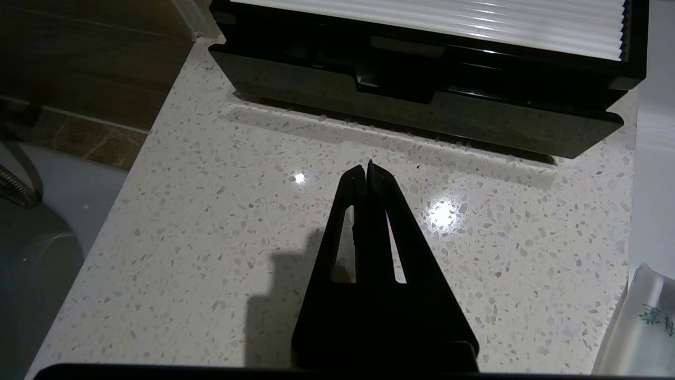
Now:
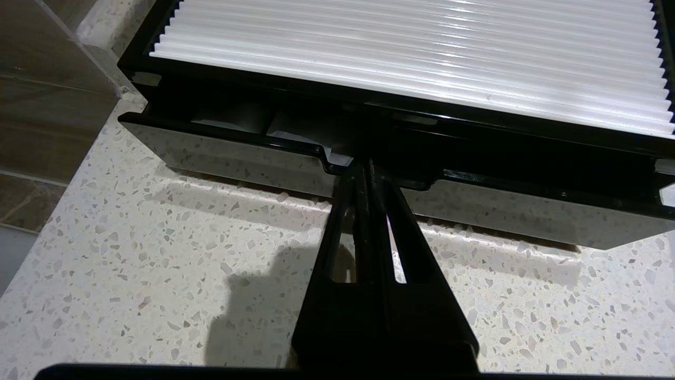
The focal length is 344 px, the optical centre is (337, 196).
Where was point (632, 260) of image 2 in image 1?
[599, 172]
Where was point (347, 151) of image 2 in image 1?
[374, 80]
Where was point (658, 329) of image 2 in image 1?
[610, 222]
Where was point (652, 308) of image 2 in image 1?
[608, 207]
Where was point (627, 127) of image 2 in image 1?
[583, 52]
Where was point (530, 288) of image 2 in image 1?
[512, 190]
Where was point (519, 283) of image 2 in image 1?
[504, 186]
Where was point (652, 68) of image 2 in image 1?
[613, 7]
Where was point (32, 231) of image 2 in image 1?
[109, 166]
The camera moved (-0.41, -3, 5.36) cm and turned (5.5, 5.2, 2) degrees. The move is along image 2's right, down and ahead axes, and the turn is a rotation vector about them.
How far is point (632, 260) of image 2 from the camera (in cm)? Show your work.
Match in image 1: (599, 172)
Lens distortion: small
With the camera's turn undone = (599, 172) rotated by (-5.5, -5.2, -2) degrees = (552, 198)
Shift in x = 552 − 632 = -80 px
Pixels from centre = 552 − 337 = 215 px
Depth = (focal length × move right − pixels from centre × move ahead) / shift = (344 × (-0.41) − 215 × 5.36) / (-80) = (-141.04 − 1152.4) / (-80) = -1293.44 / (-80) = 16.2 cm
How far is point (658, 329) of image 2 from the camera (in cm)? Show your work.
Match in image 1: (610, 222)
Lens distortion: small
With the camera's turn undone = (610, 222) rotated by (-5.5, -5.2, -2) degrees = (566, 244)
Shift in x = 566 − 658 = -92 px
Pixels from centre = 566 − 337 = 229 px
Depth = (focal length × move right − pixels from centre × move ahead) / shift = (344 × (-0.41) − 229 × 5.36) / (-92) = (-141.04 − 1227.44) / (-92) = -1368.48 / (-92) = 14.9 cm
